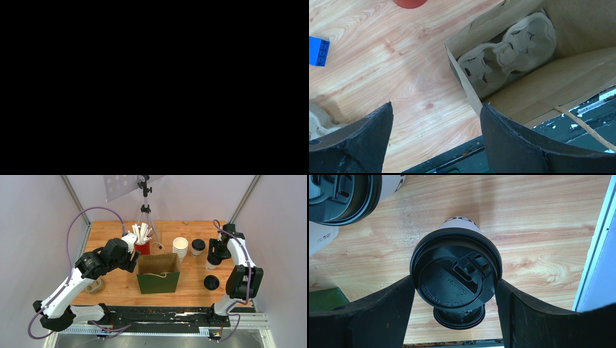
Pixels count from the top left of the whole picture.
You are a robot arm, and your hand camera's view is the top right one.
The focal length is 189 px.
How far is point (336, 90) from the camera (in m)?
0.466
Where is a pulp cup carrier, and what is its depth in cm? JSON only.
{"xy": [507, 52], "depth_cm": 38.2}
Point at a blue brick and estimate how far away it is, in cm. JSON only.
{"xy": [316, 51], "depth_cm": 43.2}
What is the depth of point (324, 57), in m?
0.458
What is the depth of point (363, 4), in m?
0.453
